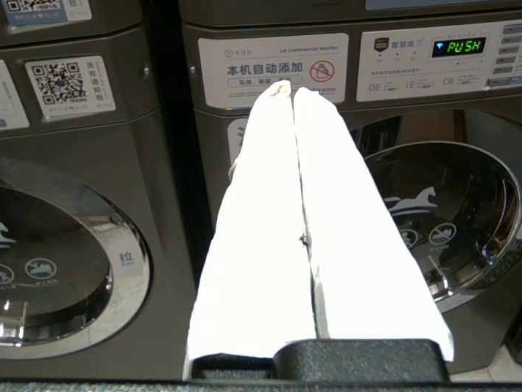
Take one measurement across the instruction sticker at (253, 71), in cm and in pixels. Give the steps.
Physical size: about 19.1 cm
Opposite edges: (202, 73), (346, 68)
Size in pixels = sqrt((346 - 202)^2 + (73 - 68)^2) = 144 px
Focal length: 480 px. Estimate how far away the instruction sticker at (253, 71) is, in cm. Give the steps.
Depth = focal length * physical size / size in pixels = 480 * 19.1 / 144 = 63.7 cm
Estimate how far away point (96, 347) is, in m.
0.992
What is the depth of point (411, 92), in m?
0.663
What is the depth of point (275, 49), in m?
0.617
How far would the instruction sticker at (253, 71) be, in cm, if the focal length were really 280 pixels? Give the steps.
Depth = focal length * physical size / size in pixels = 280 * 19.1 / 144 = 37.1 cm
